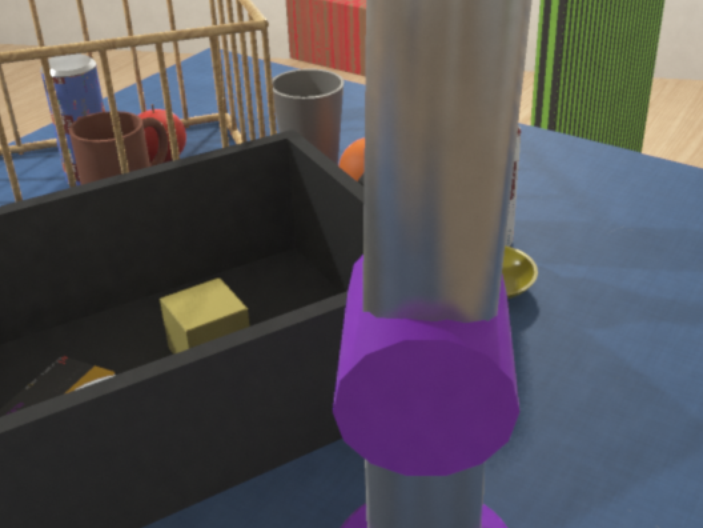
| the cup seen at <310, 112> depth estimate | 96 cm |
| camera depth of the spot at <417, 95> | 37 cm |
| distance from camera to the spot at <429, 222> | 40 cm |
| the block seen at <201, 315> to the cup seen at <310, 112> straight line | 30 cm |
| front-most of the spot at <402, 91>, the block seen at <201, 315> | the spot at <402, 91> |
